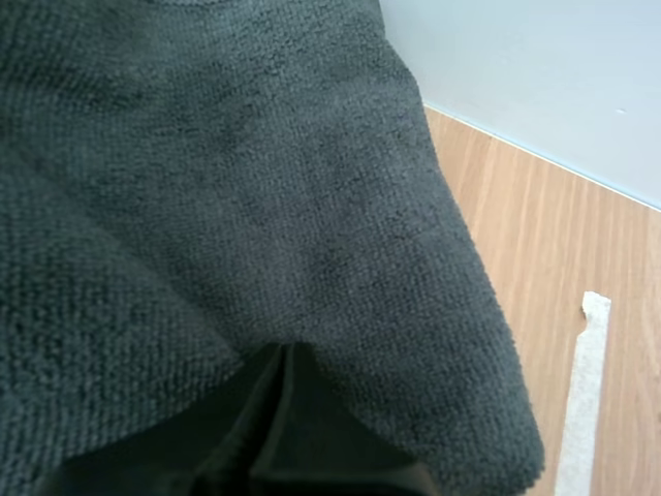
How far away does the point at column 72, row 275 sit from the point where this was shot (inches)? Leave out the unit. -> 3.6
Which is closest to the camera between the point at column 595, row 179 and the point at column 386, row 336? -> point at column 386, row 336
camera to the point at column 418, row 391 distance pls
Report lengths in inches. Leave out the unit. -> 3.8
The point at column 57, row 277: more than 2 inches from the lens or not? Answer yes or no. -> Yes
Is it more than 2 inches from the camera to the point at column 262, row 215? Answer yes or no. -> Yes
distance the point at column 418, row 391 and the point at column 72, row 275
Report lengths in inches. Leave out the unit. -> 3.4
